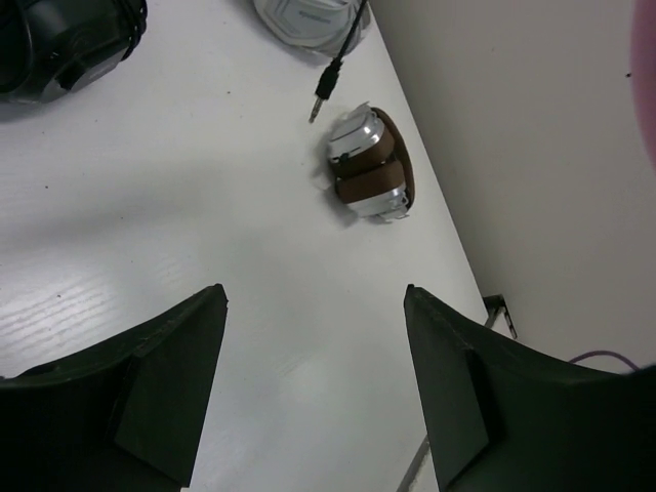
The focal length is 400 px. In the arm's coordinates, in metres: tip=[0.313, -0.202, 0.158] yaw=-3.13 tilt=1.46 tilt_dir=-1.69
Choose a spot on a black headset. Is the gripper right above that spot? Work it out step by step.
Black headset: at (59, 45)
Where the gripper would land: (125, 366)
Offset right in the image ≈ -0.098 m
Offset up in the image ≈ 0.128 m
Image right, in the arm's axes = (cos(yaw), sin(yaw)) = (cos(-3.13), sin(-3.13)) = (-1.000, -0.012)
Image up, in the arm's axes = (-sin(yaw), cos(yaw)) = (0.012, -1.000)
Move = offset right · image right + offset up · image up = -0.098 · (-1.000, -0.012) + 0.128 · (0.012, -1.000) = (0.100, -0.127) m
Goal = tip + move = (0.313, -0.202) + (0.100, -0.127) = (0.413, -0.329) m
Length of the move = √(0.100² + (-0.127)²) = 0.162 m
Lined up (within 0.02 m)? 0.162 ≥ 0.02, so no
